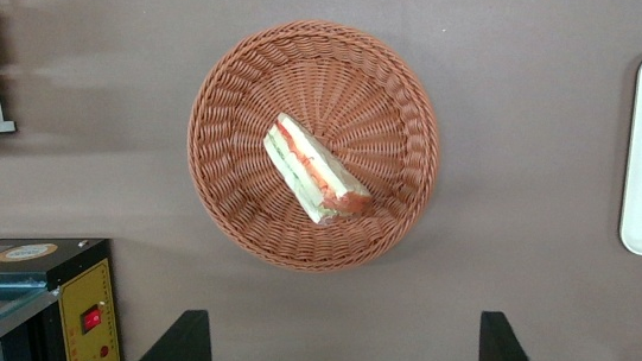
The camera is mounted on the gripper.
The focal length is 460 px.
Query: Straight-line distance from the fingertips of the gripper to the basket at <230, 81>: at most 40 inches?
Result: Yes.
Query: Estimate from the photo: is the sandwich more than 30 inches from the gripper's fingertips in a straight line?
Result: No.
